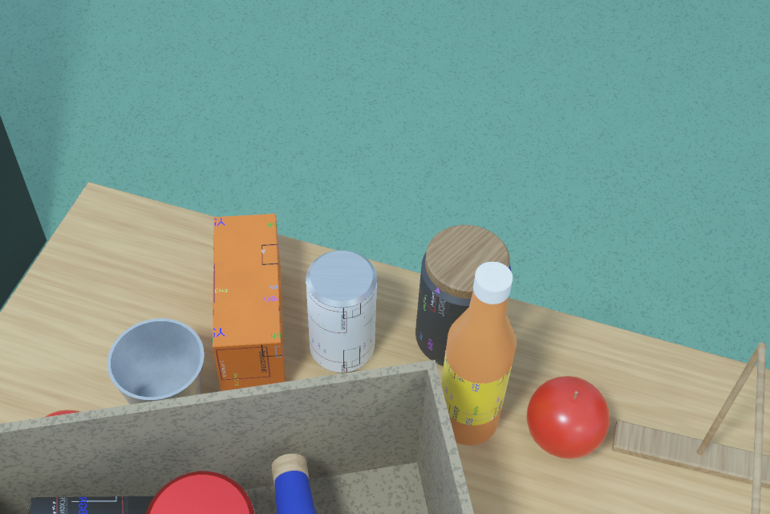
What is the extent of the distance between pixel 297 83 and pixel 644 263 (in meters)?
0.915

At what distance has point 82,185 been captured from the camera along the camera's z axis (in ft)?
7.390

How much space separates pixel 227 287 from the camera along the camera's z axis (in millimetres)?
986

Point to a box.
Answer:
(247, 302)

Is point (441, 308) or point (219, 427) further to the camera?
point (441, 308)

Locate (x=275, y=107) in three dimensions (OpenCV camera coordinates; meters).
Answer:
(-0.256, -0.350, 2.415)

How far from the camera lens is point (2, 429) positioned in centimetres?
79.9

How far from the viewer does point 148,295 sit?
108.6 centimetres

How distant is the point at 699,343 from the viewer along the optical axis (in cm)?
204.5

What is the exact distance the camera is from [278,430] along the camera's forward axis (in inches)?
34.51

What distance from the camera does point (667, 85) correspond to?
249.7cm

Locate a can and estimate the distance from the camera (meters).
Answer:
(342, 310), 0.944 meters

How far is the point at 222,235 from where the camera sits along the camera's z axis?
1.024 m

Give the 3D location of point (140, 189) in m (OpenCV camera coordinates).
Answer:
(-0.532, -0.148, 2.250)

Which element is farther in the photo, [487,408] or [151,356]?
[151,356]

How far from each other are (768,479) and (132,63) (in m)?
1.928

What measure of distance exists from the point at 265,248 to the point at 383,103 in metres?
1.465

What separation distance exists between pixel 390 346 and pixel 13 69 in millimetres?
1756

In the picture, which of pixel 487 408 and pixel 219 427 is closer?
pixel 219 427
